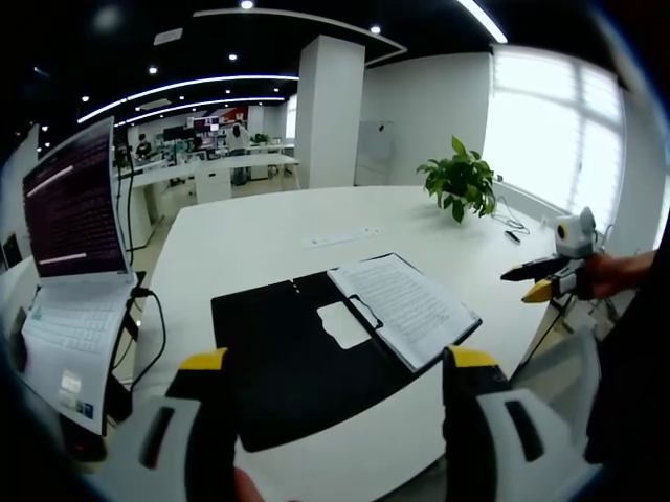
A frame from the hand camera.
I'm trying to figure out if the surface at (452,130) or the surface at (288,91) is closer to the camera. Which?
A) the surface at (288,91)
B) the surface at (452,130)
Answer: B)
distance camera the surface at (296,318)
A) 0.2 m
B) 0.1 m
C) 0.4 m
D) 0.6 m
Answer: C)
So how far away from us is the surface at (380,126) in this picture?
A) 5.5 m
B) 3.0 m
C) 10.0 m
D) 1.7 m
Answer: B)
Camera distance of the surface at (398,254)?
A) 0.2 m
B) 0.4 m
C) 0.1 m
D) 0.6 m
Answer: D)
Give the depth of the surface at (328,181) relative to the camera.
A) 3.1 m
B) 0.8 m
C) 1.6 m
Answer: A)
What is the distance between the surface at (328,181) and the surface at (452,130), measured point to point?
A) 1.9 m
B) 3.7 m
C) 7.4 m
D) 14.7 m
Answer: A)
